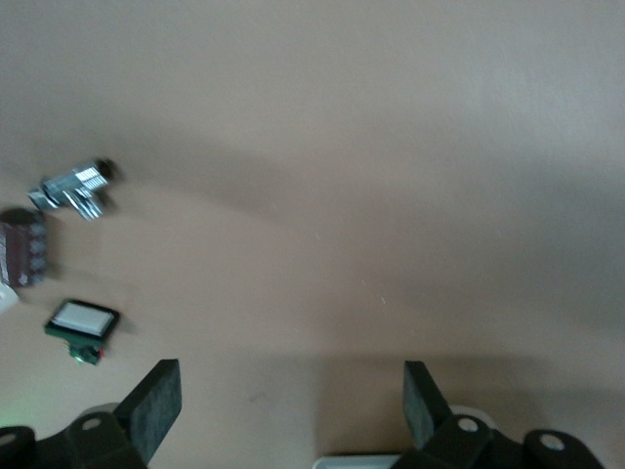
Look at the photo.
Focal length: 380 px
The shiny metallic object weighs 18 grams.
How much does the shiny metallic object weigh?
18 grams
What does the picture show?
A mostly bare beige-grey surface with a few small objects at the left, including a shiny metallic one and a dark green one with a pale top, and two black gripper fingers at the bottom.
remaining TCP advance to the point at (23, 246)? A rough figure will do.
13 centimeters
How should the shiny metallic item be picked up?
Grip it gently but firmly around its body, since its smooth surface could slip.
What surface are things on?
They are on a smooth, plain surface that looks beige-grey and slightly shiny.
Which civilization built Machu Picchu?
The Inca built Machu Picchu in the 15th century.
